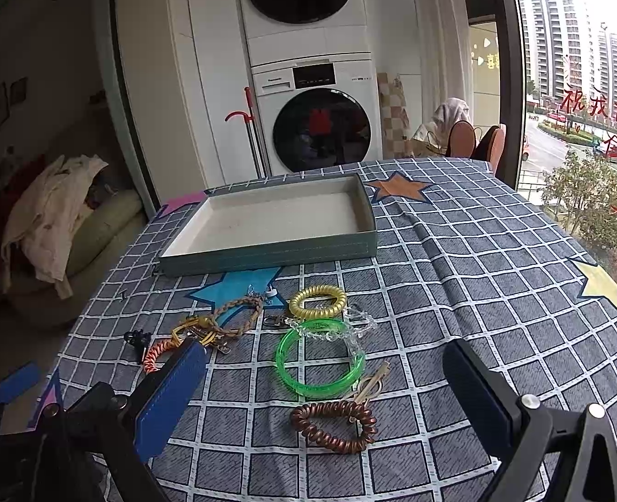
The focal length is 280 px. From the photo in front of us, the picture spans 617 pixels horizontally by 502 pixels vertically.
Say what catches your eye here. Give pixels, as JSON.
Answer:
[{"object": "curly yellow hair tie", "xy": [318, 302]}, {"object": "curly brown hair tie", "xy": [335, 425]}, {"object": "see-through green bangle", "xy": [319, 361]}, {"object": "clear bead string", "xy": [330, 329]}]

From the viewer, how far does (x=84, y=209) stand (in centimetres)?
96.5

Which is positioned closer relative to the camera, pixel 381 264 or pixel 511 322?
pixel 511 322

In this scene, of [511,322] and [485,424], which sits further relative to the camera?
[511,322]

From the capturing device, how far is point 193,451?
164 mm

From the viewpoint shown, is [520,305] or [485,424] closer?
[485,424]

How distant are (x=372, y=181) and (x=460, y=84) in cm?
91.1

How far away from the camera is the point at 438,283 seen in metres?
0.28

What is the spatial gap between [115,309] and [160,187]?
1.00 m

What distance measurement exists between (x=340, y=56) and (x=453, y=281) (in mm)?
1295

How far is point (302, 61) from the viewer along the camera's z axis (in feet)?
3.71

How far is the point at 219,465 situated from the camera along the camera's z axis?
0.507 ft

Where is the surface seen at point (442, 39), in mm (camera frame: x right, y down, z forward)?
(574, -950, 882)

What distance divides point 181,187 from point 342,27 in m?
1.07

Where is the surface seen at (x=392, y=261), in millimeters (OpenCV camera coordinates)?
(98, 12, 320)

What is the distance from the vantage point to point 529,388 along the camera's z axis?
0.15 m

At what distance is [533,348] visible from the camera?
0.18 metres

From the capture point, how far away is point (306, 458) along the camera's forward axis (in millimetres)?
156
